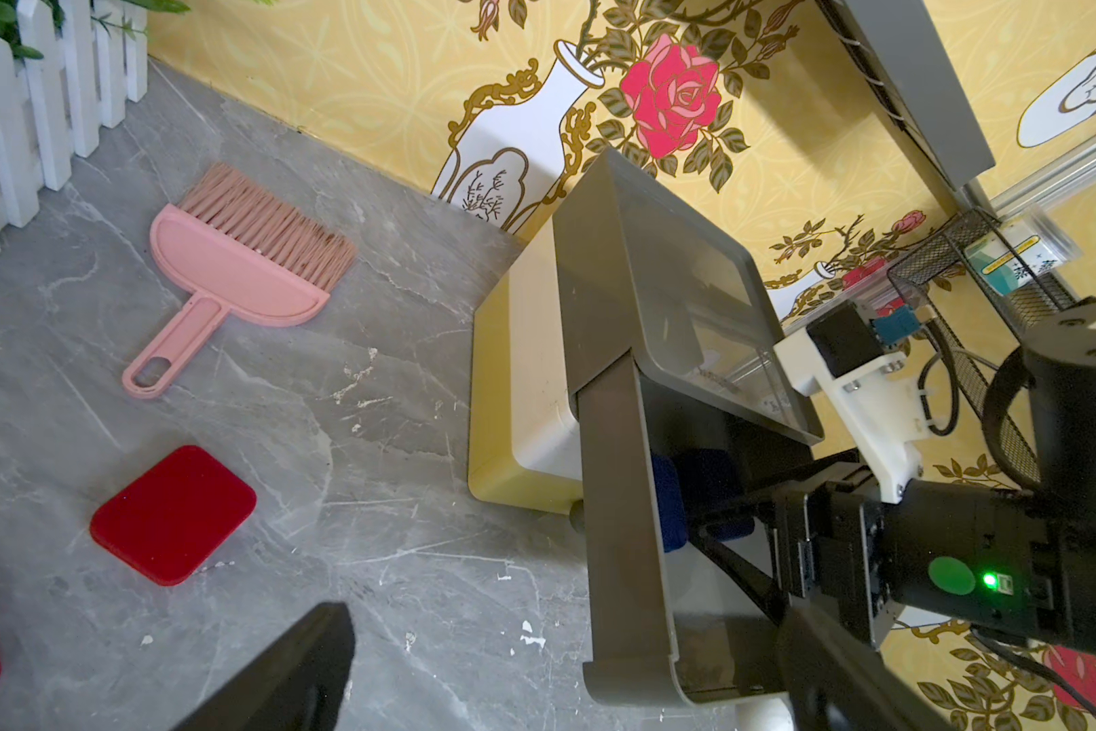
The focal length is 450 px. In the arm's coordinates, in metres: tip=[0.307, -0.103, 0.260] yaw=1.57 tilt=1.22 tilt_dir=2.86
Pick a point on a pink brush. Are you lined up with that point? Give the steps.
Pink brush: pixel (258, 261)
Spot straight below the gripper: (287, 703)
Gap right in the picture ≈ -0.113 m
Gap up in the picture ≈ 0.268 m
Picture right, in the arm's axes = (cos(yaw), sin(yaw)) = (cos(1.57), sin(1.57)) = (0.001, 1.000)
Picture up, in the arm's axes = (-sin(yaw), cos(yaw)) = (-1.000, 0.001)
Move = gap right × picture right + gap up × picture up = -0.113 × (0.001, 1.000) + 0.268 × (-1.000, 0.001) = (-0.268, -0.113) m
Goal = tip + move = (0.307, -0.103) + (-0.268, -0.113) = (0.039, -0.216) m
Length of the move = √((-0.268)² + (-0.113)²) = 0.291 m
Lined up (within 0.02 m)? 0.291 ≥ 0.02, so no
